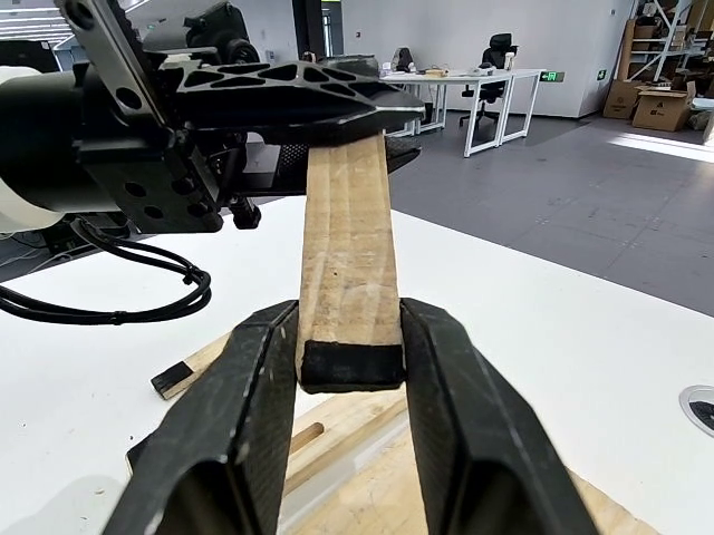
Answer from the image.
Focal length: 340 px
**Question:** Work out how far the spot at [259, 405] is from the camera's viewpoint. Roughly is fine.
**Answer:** Estimated at 6 cm.

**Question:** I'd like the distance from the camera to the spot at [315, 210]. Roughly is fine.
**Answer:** Approximately 11 cm.

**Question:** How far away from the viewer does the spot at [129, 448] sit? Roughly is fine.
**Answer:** The spot at [129, 448] sits about 27 cm away.

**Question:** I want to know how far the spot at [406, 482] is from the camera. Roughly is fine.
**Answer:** Maybe 22 cm.

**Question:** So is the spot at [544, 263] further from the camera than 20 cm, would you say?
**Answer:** yes

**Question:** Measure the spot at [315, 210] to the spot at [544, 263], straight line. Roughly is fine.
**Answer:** I'd say 42 cm.

